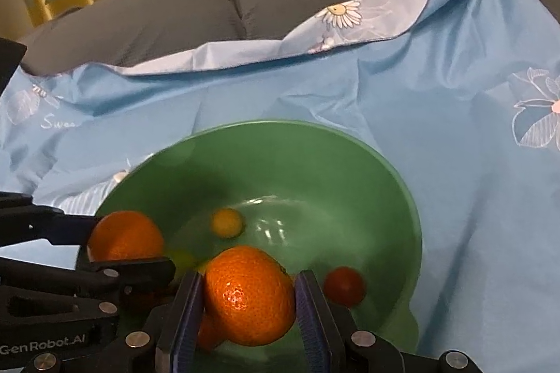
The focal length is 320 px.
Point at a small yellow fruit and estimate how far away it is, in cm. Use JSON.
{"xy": [227, 222], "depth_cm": 25.8}
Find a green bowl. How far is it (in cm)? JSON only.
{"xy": [319, 200], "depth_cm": 25.0}
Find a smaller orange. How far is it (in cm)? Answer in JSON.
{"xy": [123, 236], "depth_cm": 16.0}
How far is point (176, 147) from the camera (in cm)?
24.6
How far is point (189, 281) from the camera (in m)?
0.111
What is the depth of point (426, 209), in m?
0.252
